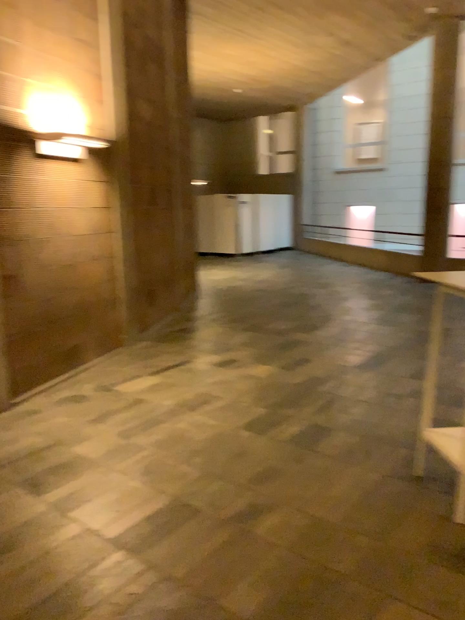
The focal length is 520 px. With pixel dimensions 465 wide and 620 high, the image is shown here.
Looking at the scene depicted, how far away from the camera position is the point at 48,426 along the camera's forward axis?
375 cm

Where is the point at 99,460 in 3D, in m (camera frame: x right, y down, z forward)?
(-0.84, 0.95, 3.23)

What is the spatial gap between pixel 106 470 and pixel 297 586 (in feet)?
4.68

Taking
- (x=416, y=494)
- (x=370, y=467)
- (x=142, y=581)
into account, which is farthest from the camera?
(x=370, y=467)

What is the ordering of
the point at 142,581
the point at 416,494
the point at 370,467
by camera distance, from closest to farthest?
the point at 142,581 → the point at 416,494 → the point at 370,467

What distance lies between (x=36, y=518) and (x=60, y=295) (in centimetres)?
235

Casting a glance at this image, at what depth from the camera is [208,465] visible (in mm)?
3137

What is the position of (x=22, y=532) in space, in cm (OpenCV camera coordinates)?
(-103, 110, 253)

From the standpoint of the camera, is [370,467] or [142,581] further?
[370,467]

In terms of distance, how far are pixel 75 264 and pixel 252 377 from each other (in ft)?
6.32

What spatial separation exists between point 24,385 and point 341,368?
2.82 metres

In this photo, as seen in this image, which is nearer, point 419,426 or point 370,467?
point 370,467

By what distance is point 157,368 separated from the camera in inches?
195

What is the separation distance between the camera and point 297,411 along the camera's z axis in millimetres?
3920

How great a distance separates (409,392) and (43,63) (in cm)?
405

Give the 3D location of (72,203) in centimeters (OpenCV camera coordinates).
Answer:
(-146, -95, 468)

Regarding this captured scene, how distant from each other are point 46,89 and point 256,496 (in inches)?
142

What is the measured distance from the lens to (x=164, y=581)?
2180mm

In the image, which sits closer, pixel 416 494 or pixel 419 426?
pixel 416 494

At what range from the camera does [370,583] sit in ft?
7.05

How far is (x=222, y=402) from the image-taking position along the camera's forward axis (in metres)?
4.14

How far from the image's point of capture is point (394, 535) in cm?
244

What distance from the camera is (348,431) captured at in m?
3.57
